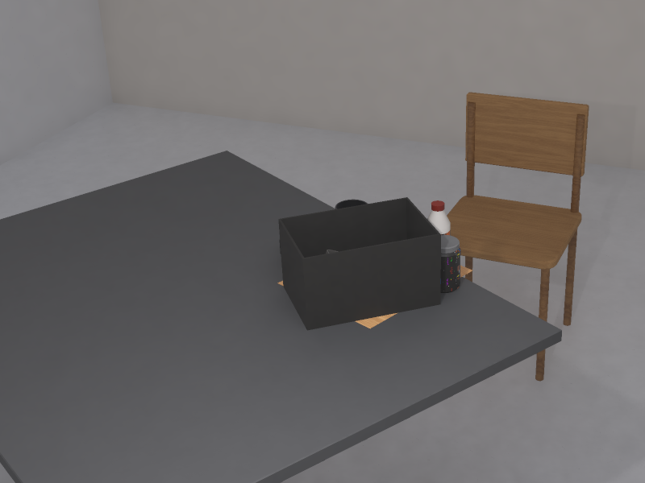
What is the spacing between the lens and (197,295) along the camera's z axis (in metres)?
2.389

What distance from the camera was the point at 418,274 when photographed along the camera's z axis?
225.6 cm

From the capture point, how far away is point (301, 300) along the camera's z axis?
7.337 ft

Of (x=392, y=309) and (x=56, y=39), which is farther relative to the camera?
(x=56, y=39)

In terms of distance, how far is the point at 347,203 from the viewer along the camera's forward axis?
8.552 ft

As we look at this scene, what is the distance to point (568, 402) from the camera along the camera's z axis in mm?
3500

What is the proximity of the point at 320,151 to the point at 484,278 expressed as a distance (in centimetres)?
155.2

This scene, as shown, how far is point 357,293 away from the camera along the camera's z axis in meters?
2.232

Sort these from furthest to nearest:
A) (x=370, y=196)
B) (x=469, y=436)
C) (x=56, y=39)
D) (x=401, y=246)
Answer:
(x=56, y=39) → (x=370, y=196) → (x=469, y=436) → (x=401, y=246)

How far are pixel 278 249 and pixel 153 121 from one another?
364.6 centimetres

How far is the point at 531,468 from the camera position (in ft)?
10.544

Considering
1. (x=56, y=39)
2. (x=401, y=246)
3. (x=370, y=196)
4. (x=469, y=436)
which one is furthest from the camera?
(x=56, y=39)

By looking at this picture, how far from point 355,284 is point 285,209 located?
0.598 meters

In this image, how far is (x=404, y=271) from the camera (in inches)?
88.28

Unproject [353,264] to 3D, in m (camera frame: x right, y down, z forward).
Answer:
(0.064, 0.047, 2.199)

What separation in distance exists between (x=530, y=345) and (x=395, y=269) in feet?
1.046

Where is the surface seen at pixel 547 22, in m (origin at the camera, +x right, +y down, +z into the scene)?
(1.059, -1.029, 5.014)

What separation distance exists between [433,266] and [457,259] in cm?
8.5

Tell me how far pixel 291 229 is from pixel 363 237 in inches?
6.80

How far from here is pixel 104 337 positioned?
2.249 m

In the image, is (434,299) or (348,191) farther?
(348,191)

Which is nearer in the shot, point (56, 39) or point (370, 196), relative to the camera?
point (370, 196)

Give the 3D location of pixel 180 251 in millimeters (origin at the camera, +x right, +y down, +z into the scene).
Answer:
(-345, 24, 2587)
